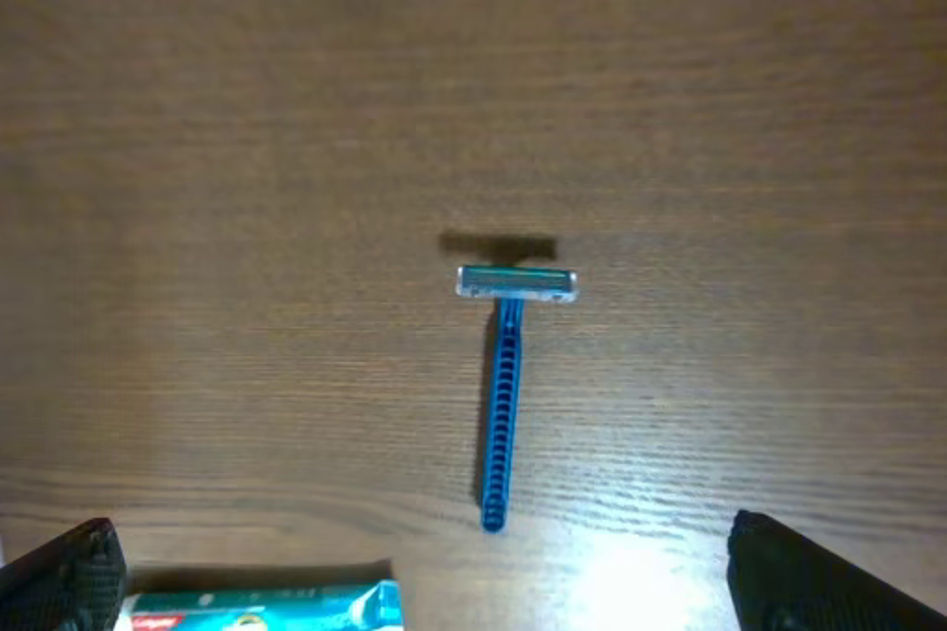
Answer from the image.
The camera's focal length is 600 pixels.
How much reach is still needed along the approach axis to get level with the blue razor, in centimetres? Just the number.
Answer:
13.7
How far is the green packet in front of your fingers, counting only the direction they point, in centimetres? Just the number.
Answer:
12.2
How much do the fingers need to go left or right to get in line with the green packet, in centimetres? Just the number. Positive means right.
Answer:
-2.9
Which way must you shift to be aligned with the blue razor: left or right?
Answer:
right
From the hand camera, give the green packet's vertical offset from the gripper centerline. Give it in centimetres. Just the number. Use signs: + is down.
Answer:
+15.8
